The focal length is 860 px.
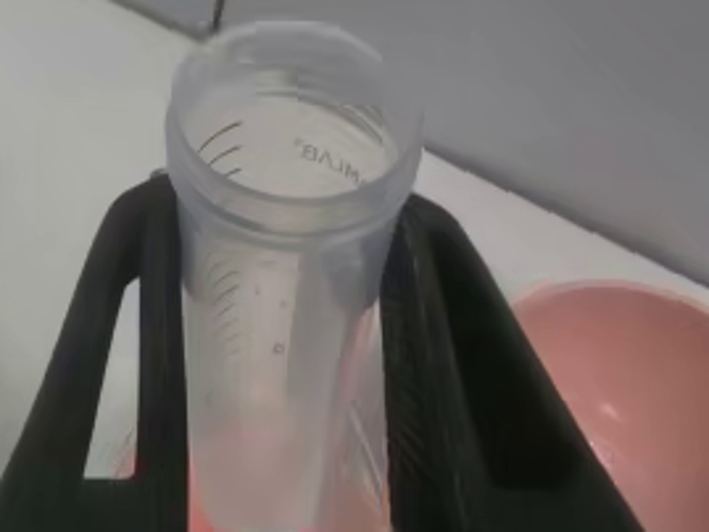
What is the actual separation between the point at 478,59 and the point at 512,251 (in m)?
0.095

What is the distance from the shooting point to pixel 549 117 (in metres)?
0.370

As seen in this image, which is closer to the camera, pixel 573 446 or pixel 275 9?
pixel 573 446

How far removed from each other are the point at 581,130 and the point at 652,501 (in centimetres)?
14.9

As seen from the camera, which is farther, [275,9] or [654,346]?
[275,9]

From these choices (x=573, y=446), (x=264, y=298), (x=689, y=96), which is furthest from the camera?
(x=689, y=96)

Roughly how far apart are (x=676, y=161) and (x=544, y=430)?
0.306m

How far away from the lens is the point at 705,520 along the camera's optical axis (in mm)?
349

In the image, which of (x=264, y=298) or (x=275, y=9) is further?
(x=275, y=9)

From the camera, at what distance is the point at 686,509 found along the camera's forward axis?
0.351 meters

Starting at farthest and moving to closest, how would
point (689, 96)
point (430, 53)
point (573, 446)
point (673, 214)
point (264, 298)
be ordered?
point (673, 214) > point (430, 53) > point (689, 96) > point (264, 298) > point (573, 446)

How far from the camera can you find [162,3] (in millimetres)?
391

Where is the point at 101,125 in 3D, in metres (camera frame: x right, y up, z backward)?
(-0.115, 0.064, -0.375)

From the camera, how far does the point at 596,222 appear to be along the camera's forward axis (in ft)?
1.378

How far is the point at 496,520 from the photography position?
80mm

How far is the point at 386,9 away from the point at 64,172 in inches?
6.01

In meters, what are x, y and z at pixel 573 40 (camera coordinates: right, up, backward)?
(0.079, 0.083, -0.332)

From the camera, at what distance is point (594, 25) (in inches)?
12.71

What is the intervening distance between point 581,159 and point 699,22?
8.9 centimetres

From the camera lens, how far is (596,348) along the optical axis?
0.345 m

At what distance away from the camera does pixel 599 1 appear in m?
0.313

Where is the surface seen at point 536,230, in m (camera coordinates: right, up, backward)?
(0.082, 0.017, -0.417)
